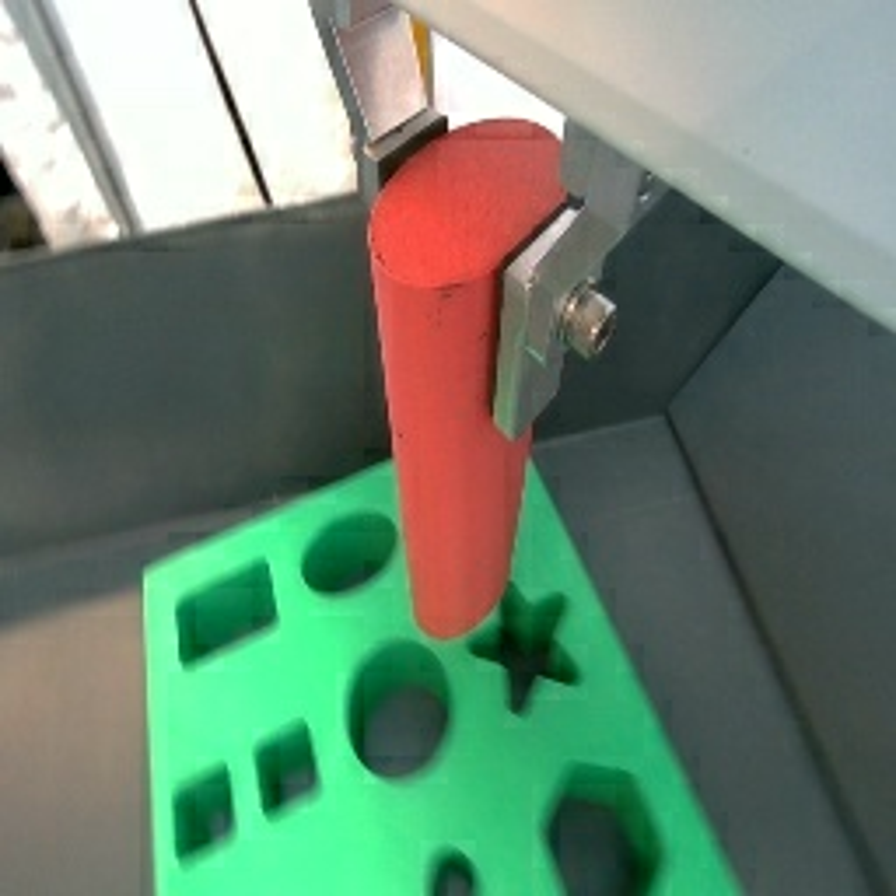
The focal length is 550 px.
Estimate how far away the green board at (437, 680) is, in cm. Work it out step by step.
Physical span ≈ 24.6 cm
Edges: (148, 680), (635, 680)
Span in the image = 635 − 148 = 487 px
Distance = focal length × physical span ÷ span in the image = 550 × 24.6 ÷ 487 = 27.8 cm
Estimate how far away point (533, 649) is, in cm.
32.0
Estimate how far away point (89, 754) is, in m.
0.310
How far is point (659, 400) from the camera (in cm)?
40.5
